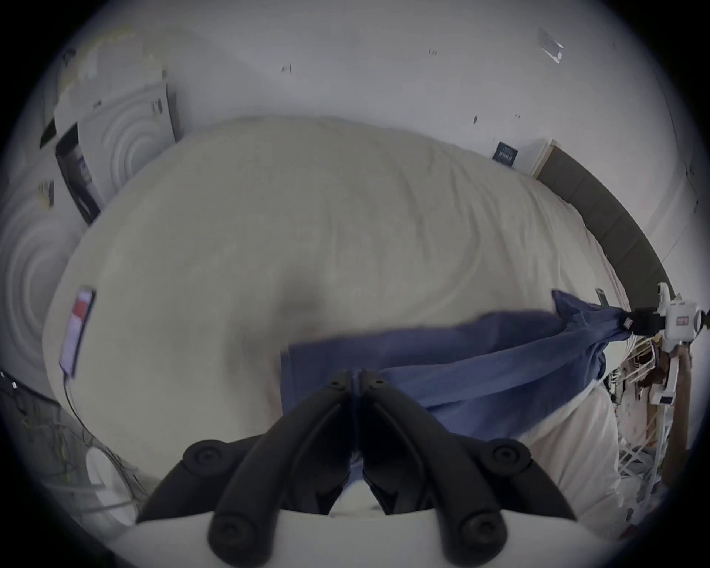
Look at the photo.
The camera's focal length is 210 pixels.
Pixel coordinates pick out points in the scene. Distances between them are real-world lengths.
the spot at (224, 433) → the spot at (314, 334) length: 14.1 centimeters.
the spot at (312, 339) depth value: 20.9 centimeters.
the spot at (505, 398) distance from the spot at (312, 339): 25.2 centimeters.
